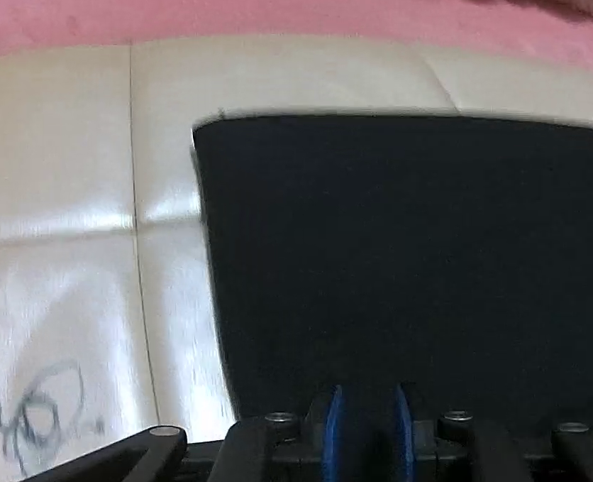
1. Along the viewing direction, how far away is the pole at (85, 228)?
No pole visible.
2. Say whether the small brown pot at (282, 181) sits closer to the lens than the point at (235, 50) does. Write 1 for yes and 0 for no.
No small brown pot in view.
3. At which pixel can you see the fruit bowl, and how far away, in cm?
Not in this picture.
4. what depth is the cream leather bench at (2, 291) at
20.4 cm.
